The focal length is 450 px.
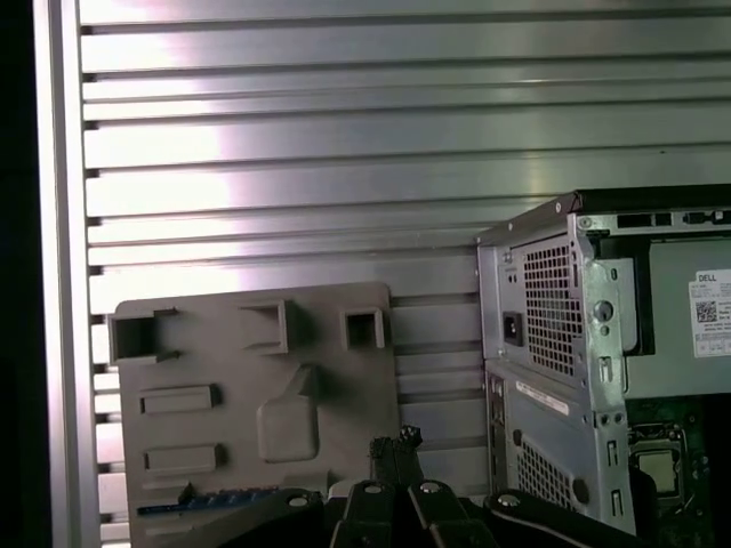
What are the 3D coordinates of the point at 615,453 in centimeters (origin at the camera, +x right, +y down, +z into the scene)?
(11.4, 7.9, 20.4)

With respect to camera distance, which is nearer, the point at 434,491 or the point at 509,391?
the point at 434,491

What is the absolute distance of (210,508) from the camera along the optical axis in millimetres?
341

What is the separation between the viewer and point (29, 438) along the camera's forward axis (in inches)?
43.25

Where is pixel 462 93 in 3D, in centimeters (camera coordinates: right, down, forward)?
(8.2, -15.7, 37.7)

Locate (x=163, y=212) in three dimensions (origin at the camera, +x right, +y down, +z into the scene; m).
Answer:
(-0.162, -0.055, 0.366)

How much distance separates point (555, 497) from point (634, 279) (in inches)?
5.02

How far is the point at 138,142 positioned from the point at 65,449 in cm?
25.4

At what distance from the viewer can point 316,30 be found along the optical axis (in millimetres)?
373

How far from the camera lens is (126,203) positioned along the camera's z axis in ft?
1.197

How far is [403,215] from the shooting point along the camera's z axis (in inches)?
14.67

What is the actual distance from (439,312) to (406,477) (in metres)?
0.241

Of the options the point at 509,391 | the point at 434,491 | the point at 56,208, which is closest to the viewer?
the point at 434,491

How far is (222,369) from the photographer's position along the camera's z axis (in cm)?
35.6

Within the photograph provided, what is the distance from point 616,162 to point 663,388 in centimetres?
23.3

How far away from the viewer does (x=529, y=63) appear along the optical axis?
379 millimetres

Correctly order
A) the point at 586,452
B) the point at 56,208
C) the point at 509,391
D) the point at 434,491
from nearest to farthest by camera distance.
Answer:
the point at 434,491 → the point at 586,452 → the point at 509,391 → the point at 56,208

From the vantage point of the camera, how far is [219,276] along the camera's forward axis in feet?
1.199

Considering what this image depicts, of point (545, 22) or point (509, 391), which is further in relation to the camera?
point (545, 22)

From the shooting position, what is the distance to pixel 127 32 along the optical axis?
369mm

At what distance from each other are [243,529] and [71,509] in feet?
1.166

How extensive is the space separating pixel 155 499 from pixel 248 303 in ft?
0.521
